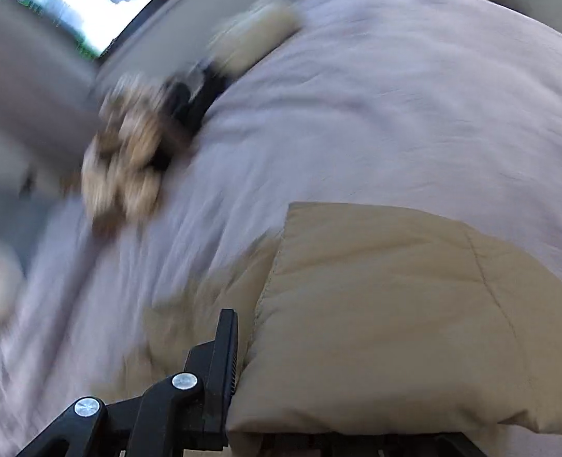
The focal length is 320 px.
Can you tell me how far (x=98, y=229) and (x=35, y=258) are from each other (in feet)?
2.469

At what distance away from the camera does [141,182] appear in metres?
0.737

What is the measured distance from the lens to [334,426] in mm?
59

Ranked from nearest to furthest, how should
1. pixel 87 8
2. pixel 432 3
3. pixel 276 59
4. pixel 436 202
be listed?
pixel 436 202 → pixel 432 3 → pixel 276 59 → pixel 87 8

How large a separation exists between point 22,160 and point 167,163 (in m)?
1.676

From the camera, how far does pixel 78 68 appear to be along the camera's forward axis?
1434mm

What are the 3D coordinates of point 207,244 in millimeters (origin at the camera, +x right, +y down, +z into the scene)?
(-119, 25, 510)

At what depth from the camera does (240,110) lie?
688 millimetres

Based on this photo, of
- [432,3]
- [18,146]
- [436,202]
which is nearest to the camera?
[436,202]

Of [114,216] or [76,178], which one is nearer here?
[114,216]

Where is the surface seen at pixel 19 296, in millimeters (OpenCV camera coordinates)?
(-1076, 280, 979)

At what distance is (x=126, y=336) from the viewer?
1.711 ft

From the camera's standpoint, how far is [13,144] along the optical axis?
1.534 meters

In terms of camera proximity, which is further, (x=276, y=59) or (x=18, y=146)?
(x=18, y=146)

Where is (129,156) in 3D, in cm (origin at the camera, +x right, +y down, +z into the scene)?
(-36.8, -17.9, 70.8)

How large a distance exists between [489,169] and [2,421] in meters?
1.282

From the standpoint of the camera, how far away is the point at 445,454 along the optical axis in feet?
0.175

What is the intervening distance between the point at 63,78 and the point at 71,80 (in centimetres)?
5.2

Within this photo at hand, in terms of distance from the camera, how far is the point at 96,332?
61.3cm

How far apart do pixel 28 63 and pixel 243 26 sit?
1362mm

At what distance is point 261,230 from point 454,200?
0.262 metres

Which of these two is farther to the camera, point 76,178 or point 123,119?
point 76,178

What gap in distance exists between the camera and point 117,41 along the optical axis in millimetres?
1424
